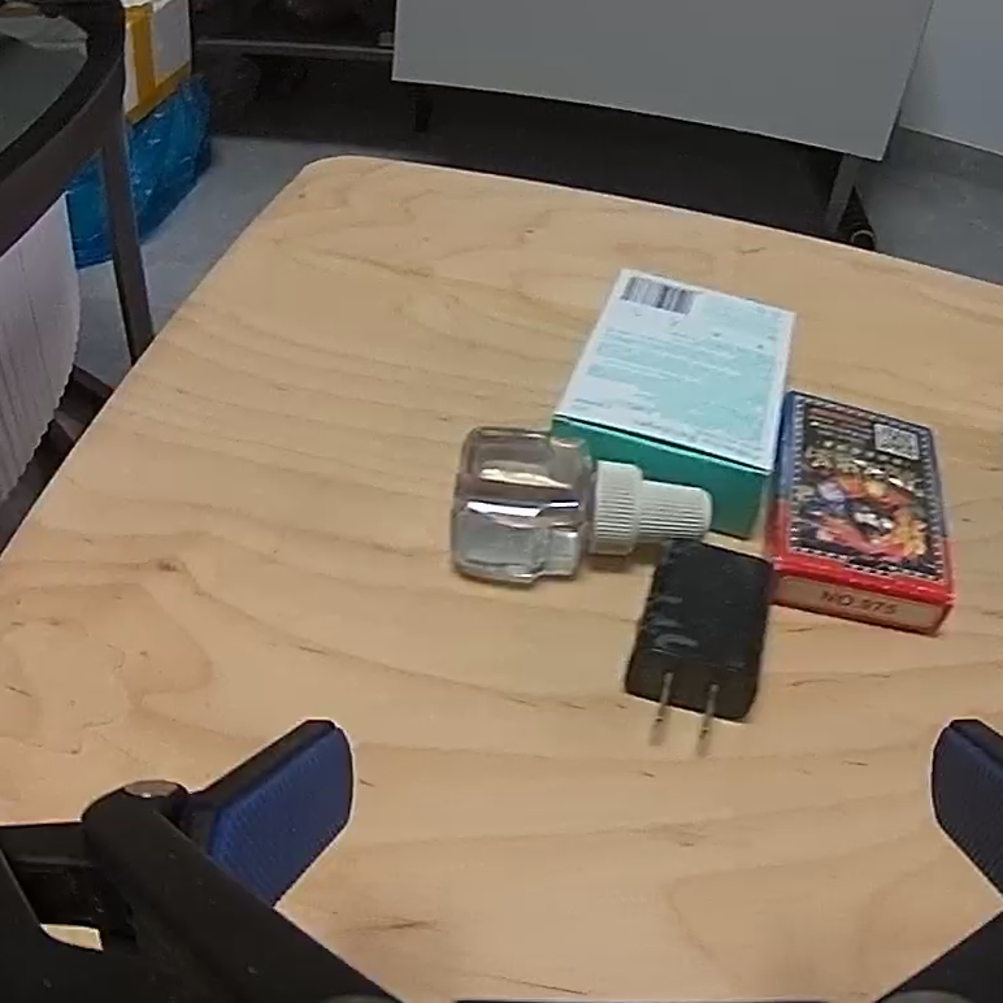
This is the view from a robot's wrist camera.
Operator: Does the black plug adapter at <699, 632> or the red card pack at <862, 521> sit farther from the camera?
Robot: the red card pack
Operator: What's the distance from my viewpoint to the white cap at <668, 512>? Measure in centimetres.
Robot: 28.9 centimetres
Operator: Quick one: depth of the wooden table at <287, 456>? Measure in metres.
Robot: 0.308 metres
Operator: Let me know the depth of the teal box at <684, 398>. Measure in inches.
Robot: 12.4 inches
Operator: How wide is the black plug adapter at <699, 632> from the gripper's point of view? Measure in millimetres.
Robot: 35 millimetres
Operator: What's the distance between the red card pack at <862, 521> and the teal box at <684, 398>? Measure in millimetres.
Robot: 70 millimetres
